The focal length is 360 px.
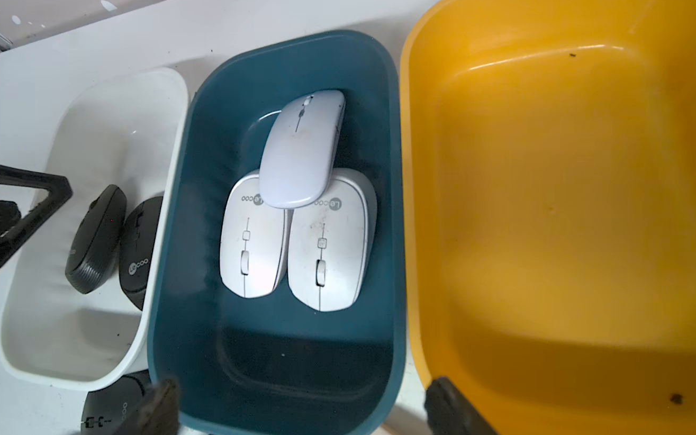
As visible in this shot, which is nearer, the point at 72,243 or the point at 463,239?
the point at 463,239

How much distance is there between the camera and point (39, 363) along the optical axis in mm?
262

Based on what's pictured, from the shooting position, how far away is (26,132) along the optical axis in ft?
1.431

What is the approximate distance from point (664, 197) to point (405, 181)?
6.04 inches

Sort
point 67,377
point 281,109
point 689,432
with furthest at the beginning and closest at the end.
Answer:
point 281,109, point 67,377, point 689,432

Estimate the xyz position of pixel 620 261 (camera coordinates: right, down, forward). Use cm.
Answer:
(15.5, 2.2, 23.0)

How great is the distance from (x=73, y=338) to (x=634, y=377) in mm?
420

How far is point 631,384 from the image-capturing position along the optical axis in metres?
0.215

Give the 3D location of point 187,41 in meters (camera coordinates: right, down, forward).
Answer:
(-0.192, -0.196, 0.390)

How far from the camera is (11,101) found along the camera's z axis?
46.7 centimetres

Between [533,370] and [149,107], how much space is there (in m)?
0.379

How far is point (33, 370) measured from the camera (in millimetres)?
250

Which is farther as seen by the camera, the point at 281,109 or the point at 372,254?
the point at 281,109

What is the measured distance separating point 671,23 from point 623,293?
0.150 m

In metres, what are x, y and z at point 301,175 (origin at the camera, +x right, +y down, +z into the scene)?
(-0.033, -0.027, 0.243)

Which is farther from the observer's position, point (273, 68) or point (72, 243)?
point (72, 243)

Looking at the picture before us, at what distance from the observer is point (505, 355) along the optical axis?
0.231 metres

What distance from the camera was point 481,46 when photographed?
264mm

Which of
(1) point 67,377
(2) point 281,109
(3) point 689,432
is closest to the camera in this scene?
(3) point 689,432

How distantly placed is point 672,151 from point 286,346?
10.64 inches

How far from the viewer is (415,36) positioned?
22.9cm

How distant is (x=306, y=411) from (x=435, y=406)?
0.520ft

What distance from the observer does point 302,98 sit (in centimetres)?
28.8
